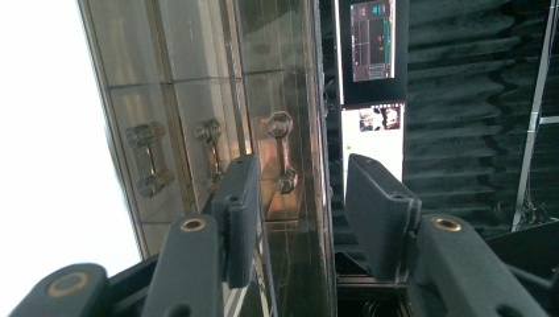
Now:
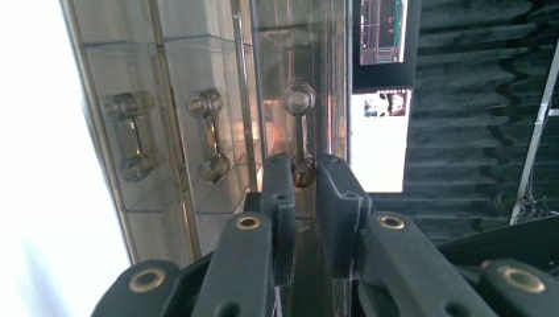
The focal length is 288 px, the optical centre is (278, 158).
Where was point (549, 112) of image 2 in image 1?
[540, 120]
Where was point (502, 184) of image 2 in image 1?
[501, 192]
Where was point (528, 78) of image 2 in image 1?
[517, 88]
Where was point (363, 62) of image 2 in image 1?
[356, 79]
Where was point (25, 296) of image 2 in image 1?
hidden
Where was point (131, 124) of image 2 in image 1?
[147, 150]
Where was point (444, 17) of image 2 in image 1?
[432, 34]
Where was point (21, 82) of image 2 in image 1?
[64, 121]
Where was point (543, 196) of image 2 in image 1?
[542, 202]
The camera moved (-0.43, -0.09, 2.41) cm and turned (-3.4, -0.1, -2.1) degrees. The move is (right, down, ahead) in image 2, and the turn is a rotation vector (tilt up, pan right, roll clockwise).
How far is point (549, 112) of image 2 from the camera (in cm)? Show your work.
In image 1: (540, 120)
Lens distortion: small
Corrected for the turn = (540, 120) rotated by (3.4, 0.1, 2.1) degrees = (545, 112)
Parallax in x = 545 - 549 = -4 px, too small to triangulate
Depth: about 193.3 cm
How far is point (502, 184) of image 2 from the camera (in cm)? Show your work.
In image 1: (501, 192)
Lens distortion: small
Corrected for the turn = (501, 192) rotated by (3.4, 0.1, 2.1) degrees = (499, 183)
Parallax in x = 499 - 502 = -3 px, too small to triangulate
Depth: about 210.5 cm
